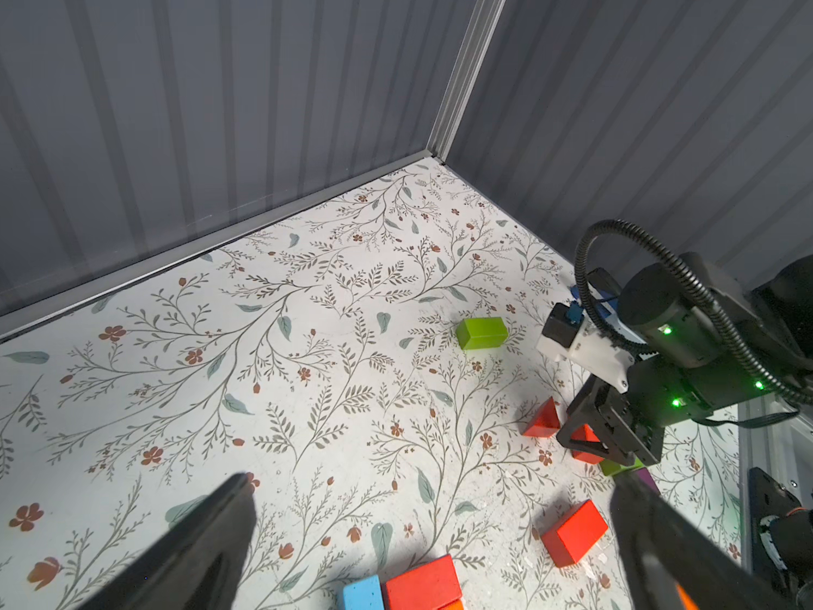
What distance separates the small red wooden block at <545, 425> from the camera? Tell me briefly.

Approximately 427 mm.

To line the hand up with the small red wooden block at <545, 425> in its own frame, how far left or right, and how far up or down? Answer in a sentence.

Move 134 mm right and 244 mm down.

